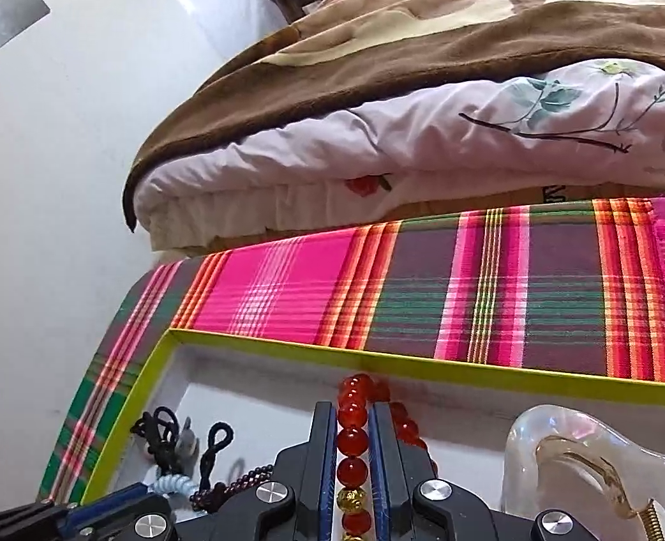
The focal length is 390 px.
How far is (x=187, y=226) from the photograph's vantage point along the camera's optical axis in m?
0.706

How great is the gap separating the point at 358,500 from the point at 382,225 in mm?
171

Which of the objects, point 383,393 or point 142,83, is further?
point 142,83

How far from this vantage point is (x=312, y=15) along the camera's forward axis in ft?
2.872

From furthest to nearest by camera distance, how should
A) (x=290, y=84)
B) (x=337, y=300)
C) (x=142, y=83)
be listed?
1. (x=142, y=83)
2. (x=290, y=84)
3. (x=337, y=300)

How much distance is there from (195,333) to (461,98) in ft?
1.266

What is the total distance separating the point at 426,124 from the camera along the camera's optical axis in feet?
1.410

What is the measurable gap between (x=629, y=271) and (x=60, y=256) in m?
1.446

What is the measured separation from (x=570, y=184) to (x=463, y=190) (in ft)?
0.428

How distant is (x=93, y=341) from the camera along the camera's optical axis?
1202 millimetres

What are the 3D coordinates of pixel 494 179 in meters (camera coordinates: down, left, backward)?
(-0.109, -0.185, -0.420)

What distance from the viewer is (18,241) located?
0.982 meters

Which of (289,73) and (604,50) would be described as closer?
(604,50)

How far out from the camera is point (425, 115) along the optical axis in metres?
0.431

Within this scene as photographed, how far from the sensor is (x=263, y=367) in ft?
0.623

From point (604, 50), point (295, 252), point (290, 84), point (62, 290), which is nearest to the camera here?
point (295, 252)

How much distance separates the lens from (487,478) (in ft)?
0.385

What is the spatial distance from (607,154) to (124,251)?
1.464 metres

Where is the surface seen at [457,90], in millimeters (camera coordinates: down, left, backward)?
(-221, -146, -424)

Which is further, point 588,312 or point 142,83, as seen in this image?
point 142,83

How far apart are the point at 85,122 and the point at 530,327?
1550mm

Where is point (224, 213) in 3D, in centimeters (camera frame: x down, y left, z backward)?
(-10.0, 18.5, -65.6)

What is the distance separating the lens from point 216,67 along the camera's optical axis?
1701 millimetres
